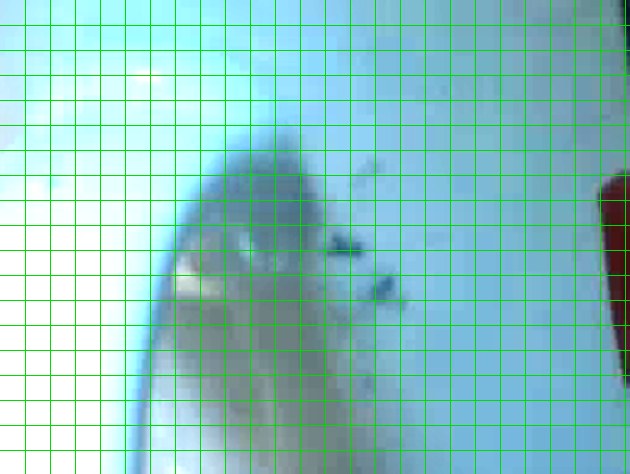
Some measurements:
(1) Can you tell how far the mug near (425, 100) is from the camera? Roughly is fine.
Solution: ~4 inches
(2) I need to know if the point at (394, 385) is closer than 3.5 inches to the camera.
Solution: no
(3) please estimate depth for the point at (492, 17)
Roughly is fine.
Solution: ~4 inches
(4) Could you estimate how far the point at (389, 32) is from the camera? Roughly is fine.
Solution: ~4 inches
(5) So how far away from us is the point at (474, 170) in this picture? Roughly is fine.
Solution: ~4 inches
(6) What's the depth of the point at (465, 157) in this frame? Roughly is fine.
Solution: ~4 inches
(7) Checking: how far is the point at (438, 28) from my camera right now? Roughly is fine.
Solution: ~4 inches
